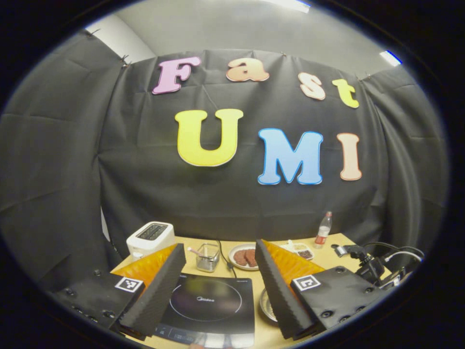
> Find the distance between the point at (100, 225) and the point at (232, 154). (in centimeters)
91.3 cm.
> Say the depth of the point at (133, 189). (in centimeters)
76.1 cm.
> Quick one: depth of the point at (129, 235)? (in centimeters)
75.1 cm.
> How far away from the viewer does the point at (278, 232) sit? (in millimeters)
836 mm.
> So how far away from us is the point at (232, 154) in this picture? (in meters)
0.783 m.
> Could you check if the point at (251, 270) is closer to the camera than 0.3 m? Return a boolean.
False
